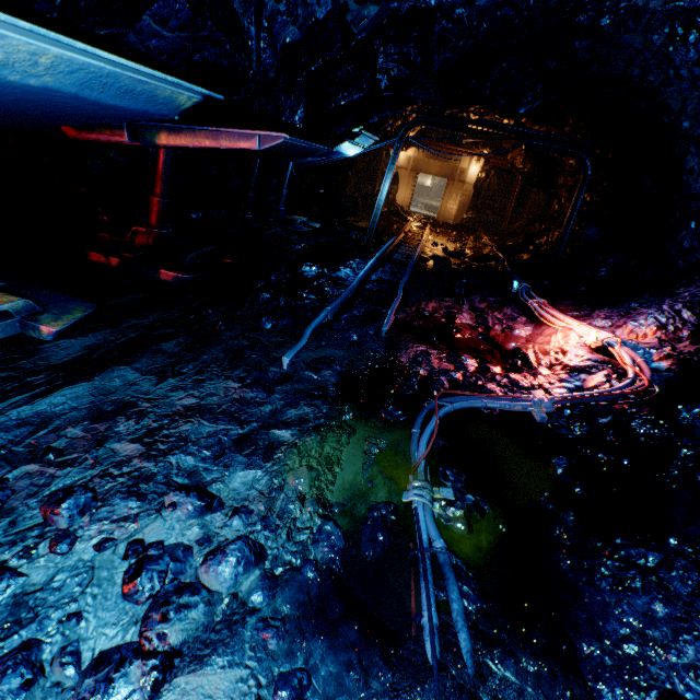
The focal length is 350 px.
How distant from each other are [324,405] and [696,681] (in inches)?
109

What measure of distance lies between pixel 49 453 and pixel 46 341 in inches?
61.0

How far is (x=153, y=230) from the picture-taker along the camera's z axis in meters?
5.36

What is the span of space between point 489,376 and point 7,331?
5.06 meters

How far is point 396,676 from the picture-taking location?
1659 millimetres

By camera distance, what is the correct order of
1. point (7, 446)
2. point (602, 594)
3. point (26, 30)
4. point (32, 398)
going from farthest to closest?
point (32, 398) > point (7, 446) > point (602, 594) > point (26, 30)

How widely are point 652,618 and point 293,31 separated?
464 cm

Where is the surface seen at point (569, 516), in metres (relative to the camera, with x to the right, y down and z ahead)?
(1.65, 1.25, 2.63)

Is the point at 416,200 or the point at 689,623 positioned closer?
the point at 689,623

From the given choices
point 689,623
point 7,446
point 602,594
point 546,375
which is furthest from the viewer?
point 546,375

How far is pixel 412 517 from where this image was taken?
2.52 meters

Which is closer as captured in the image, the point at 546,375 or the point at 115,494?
the point at 115,494

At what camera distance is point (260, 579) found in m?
1.89

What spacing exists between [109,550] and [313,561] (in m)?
1.10

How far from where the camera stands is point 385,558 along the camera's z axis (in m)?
2.22

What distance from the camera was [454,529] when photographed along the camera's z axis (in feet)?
8.22

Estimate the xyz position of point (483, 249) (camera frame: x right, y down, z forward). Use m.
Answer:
(5.05, -3.77, 13.18)

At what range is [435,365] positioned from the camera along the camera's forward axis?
456 centimetres

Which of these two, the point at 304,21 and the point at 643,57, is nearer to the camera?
the point at 304,21

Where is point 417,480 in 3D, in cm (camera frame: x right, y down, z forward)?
(53, 103, 276)

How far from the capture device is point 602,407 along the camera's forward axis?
3762mm

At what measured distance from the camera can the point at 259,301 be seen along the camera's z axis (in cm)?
512

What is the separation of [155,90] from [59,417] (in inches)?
91.6
